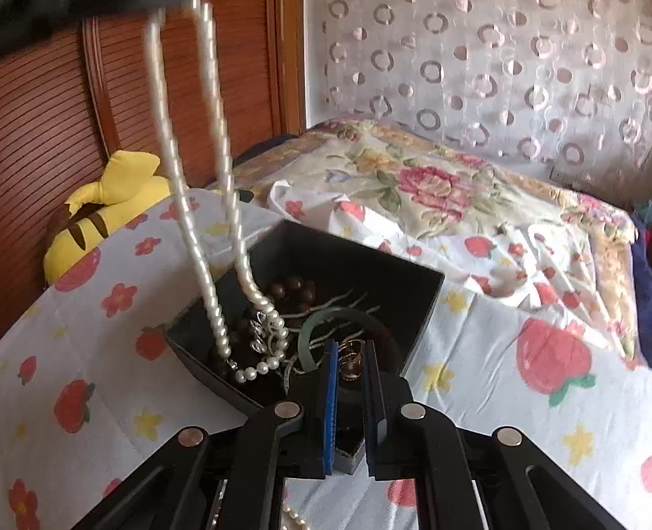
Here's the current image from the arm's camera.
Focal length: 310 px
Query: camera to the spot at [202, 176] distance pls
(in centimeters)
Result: 98.2 cm
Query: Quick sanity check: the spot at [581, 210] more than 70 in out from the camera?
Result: No
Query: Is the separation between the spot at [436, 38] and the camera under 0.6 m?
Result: No
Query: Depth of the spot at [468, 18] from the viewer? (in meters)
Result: 1.176 m
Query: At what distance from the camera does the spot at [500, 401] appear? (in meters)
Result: 0.172 m
